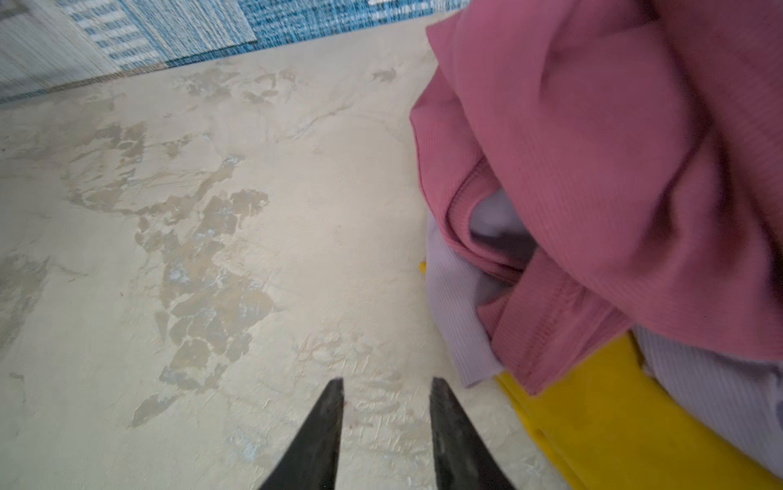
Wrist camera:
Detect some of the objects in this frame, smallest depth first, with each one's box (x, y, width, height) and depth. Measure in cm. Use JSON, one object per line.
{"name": "pink ribbed garment", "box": [411, 0, 372, 394], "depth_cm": 8.9}
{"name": "yellow cloth", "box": [498, 334, 285, 156], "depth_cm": 11.6}
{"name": "lavender ribbed garment", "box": [426, 189, 109, 198], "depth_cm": 14.2}

